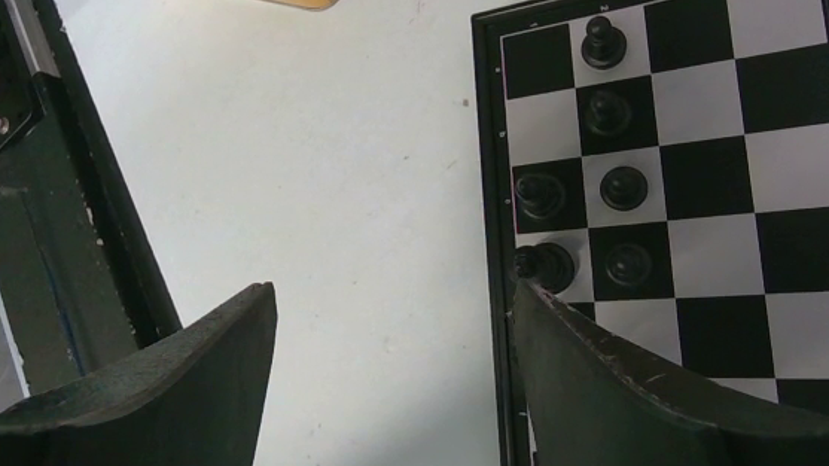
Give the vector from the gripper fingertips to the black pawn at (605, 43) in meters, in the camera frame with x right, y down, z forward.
[0.098, -0.103, 0.120]
